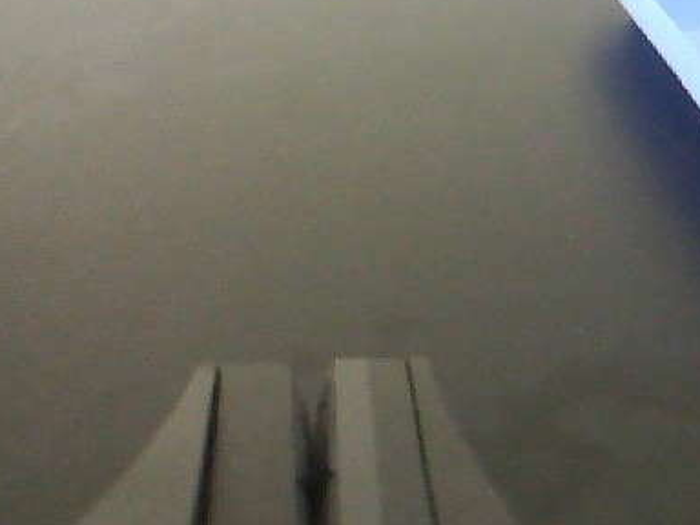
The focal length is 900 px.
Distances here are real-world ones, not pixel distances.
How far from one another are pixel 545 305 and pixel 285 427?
0.21m

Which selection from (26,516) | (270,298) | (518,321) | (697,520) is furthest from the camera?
(270,298)

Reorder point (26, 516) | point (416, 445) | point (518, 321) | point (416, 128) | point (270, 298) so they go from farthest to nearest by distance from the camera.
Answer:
point (416, 128)
point (270, 298)
point (518, 321)
point (26, 516)
point (416, 445)

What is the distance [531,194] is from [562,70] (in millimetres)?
97

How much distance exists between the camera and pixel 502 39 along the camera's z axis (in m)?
0.44

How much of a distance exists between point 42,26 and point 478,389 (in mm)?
371

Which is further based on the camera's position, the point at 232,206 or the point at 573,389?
the point at 232,206

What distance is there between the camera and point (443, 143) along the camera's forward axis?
37.5 cm

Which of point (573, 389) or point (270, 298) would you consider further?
point (270, 298)

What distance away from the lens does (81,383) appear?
290 millimetres

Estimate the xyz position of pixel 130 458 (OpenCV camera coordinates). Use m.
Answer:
(-0.064, 0.057, 0.265)

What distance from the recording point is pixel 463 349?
28.4cm

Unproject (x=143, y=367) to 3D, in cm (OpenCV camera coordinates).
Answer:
(-6.7, 3.4, 29.3)

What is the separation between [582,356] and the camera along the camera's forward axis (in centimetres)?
27.8

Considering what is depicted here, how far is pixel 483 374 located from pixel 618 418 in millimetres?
40

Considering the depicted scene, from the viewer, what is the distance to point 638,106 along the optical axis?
379 millimetres

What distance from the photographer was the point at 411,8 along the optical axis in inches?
18.89

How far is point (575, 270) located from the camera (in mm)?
307

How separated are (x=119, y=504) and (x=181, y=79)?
15.11 inches

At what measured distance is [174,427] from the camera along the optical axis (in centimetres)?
9.9

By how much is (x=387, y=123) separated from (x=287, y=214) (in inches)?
2.87

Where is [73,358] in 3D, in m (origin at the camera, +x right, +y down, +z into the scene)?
(-0.092, 0.032, 0.299)

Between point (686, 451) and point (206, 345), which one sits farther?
point (206, 345)
